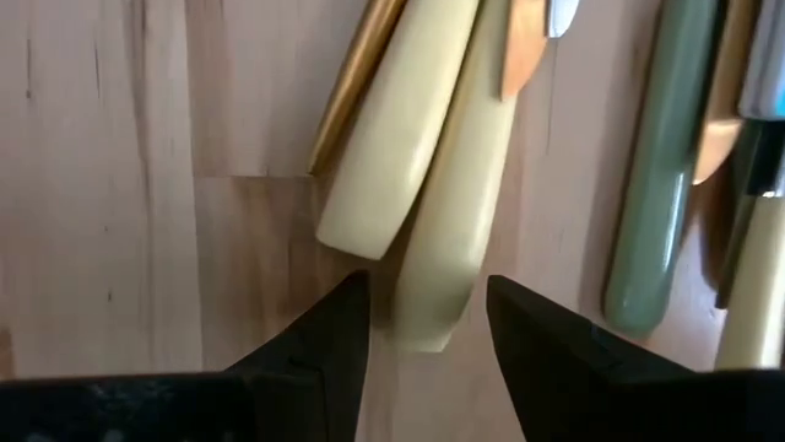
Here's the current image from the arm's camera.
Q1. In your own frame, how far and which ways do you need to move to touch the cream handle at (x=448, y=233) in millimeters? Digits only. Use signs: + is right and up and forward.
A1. [1, 19, -8]

